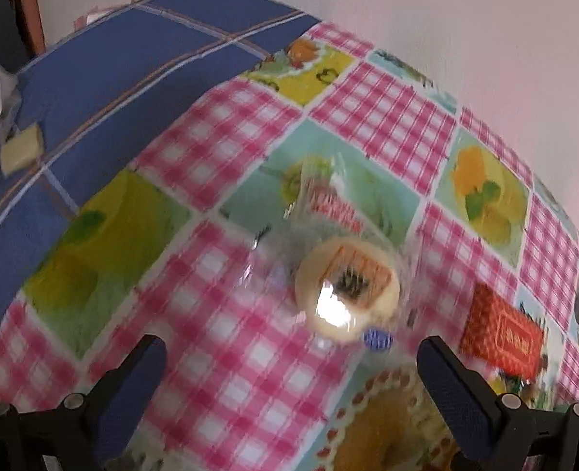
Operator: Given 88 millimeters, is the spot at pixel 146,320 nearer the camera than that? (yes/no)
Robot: no
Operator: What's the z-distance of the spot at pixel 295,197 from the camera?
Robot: 198 millimeters
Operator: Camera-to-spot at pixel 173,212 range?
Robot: 174 millimeters
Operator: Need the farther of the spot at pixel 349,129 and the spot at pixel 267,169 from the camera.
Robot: the spot at pixel 349,129
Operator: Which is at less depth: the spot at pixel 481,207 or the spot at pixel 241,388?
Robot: the spot at pixel 241,388
